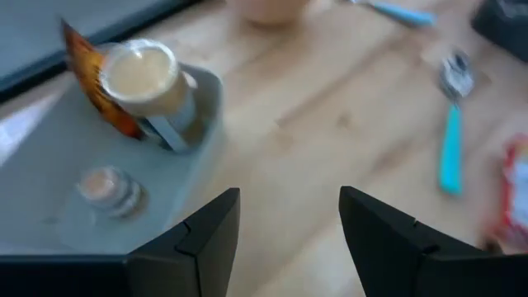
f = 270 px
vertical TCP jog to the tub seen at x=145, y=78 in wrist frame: Up: 0.04 m
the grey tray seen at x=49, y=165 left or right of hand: Left
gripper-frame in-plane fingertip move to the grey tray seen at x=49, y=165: Left: 0.21 m; down: 0.04 m
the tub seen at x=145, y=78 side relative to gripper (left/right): Left
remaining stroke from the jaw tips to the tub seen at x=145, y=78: 0.11 m
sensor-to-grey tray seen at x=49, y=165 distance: 0.24 m
